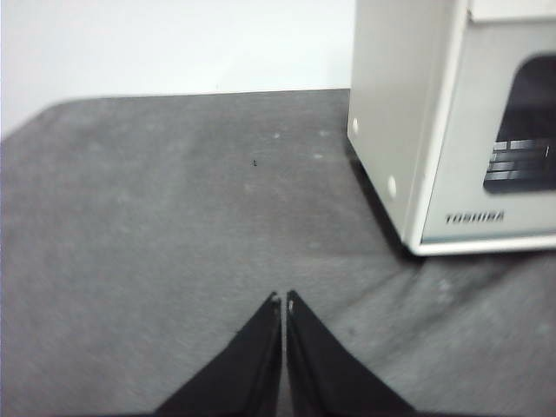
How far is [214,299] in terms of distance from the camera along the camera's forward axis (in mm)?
282

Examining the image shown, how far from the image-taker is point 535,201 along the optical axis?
0.265 m

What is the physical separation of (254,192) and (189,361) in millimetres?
202

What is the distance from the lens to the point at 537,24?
0.199 metres

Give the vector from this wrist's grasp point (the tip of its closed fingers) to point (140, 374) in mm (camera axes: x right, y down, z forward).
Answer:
(-84, 70, 100)

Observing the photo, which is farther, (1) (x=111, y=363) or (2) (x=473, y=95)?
(1) (x=111, y=363)

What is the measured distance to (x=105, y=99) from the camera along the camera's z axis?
2.204ft

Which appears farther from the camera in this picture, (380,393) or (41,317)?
(41,317)

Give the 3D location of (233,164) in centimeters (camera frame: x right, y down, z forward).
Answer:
(-6.0, -5.2, 46.1)

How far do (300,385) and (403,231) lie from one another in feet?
0.711

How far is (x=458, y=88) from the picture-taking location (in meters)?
0.215

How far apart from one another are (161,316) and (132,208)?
0.150 meters

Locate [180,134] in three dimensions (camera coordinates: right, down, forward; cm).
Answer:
(-14.2, -10.2, 53.8)

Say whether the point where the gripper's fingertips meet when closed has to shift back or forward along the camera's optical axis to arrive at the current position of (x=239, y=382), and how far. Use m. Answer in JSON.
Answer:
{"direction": "back", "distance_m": 0.060}

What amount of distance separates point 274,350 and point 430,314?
0.680 ft

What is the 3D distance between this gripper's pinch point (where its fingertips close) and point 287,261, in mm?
184

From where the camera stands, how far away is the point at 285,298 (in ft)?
0.363

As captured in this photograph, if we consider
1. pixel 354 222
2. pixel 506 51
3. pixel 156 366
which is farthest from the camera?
pixel 354 222

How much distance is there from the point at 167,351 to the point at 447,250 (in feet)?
0.657

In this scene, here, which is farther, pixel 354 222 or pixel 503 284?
pixel 354 222

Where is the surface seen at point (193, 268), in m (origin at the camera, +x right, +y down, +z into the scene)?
(-0.072, 0.046, 0.310)

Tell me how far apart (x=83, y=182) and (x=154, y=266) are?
0.181 metres

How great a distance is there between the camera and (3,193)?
0.414 m

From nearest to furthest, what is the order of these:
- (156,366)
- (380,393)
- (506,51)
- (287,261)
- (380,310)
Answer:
(380,393)
(506,51)
(156,366)
(380,310)
(287,261)

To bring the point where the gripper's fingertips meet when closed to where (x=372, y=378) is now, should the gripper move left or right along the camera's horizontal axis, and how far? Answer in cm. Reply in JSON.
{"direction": "right", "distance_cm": 1.7}

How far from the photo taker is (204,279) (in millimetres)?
299

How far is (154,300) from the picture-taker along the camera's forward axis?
28.2 centimetres
